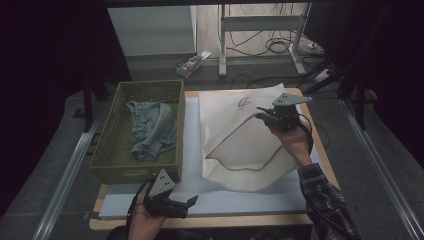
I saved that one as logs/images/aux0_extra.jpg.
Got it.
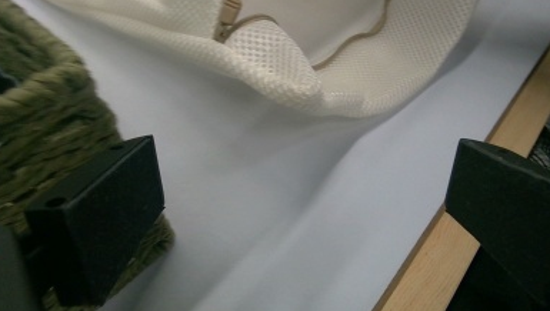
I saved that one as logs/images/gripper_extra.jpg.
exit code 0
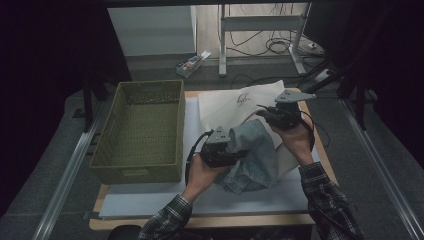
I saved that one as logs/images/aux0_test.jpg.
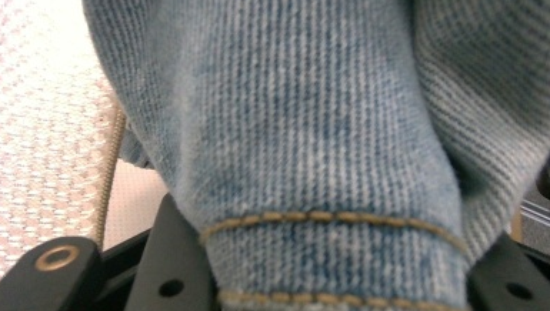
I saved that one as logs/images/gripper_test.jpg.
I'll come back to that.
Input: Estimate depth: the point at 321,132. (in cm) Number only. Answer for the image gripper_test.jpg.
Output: 5.0
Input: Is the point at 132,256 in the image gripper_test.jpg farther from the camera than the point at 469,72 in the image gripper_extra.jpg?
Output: no
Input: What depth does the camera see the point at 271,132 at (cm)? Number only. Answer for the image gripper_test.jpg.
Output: 5.2
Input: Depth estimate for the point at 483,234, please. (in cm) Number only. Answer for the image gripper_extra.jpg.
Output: 8.0
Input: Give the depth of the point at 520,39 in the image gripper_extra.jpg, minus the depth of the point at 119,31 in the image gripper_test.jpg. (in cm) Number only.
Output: 25.0
